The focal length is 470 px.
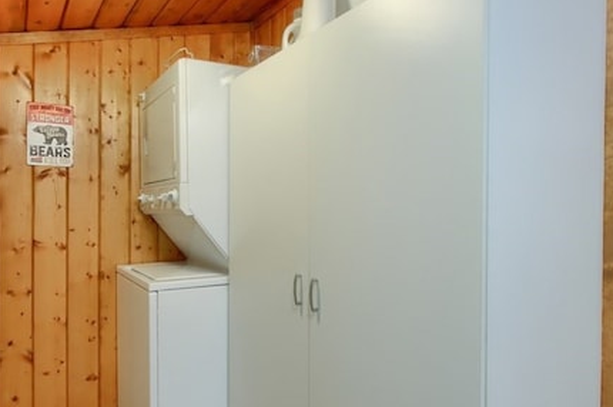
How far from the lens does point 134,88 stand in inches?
104

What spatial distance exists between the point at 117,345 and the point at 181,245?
0.68 m

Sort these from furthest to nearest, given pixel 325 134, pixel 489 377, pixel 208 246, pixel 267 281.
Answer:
pixel 208 246
pixel 267 281
pixel 325 134
pixel 489 377

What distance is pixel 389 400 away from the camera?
1296 millimetres

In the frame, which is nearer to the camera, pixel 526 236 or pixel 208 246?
pixel 526 236

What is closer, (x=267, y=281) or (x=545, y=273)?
(x=545, y=273)

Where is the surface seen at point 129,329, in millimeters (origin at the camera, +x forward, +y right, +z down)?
(2292, -904, 642)

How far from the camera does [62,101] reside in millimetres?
2451

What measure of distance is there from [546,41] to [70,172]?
2.23 meters

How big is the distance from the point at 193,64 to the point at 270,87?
49 centimetres

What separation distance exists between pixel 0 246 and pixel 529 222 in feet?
7.75

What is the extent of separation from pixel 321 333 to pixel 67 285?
1.61 m

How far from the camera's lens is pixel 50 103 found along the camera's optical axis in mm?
2418

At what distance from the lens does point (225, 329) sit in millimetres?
2151

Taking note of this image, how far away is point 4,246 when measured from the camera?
228 centimetres

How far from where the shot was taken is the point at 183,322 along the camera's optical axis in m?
2.04

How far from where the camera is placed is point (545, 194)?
3.99 feet

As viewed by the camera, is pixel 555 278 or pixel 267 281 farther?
pixel 267 281

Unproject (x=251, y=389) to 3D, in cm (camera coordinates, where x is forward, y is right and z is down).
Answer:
(196, -24, 79)

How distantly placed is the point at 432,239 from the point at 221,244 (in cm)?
117

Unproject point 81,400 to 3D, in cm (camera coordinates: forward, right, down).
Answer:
(246, -125, 110)

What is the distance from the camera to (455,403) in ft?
3.69

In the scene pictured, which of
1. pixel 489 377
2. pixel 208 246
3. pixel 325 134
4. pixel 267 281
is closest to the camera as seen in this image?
pixel 489 377
